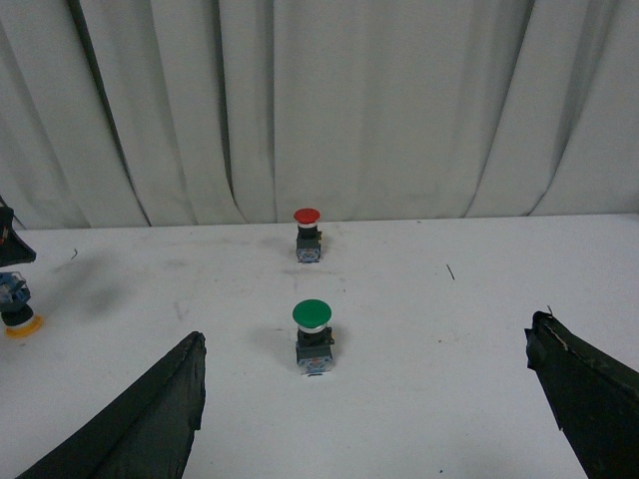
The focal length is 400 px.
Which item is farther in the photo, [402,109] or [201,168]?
[201,168]

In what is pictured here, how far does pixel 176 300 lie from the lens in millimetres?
535

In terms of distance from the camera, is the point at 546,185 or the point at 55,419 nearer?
the point at 55,419

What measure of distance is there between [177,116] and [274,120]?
141 mm

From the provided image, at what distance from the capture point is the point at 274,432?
0.37 m

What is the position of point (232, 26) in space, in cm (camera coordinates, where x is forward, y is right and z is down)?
(51.5, -11.5, -28.5)

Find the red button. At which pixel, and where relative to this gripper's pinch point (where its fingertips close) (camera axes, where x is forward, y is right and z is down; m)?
[307,233], offset (0.476, -0.027, -0.039)

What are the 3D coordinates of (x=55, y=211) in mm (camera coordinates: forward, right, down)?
(695, -467, -59)

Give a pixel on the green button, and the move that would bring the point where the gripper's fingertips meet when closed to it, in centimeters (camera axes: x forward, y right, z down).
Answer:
(313, 335), offset (29.1, -1.5, 6.8)

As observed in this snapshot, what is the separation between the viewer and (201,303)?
0.53 m

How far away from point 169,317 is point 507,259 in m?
0.49

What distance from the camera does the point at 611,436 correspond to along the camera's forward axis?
7.6cm

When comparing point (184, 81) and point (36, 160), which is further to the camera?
point (36, 160)

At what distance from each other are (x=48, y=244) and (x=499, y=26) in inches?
30.64

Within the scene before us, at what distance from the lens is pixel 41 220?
70.7 centimetres

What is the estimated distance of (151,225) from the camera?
71.2cm

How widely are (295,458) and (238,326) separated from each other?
185 mm

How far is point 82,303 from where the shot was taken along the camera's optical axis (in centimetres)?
53.5

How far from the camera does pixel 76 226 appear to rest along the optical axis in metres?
0.71
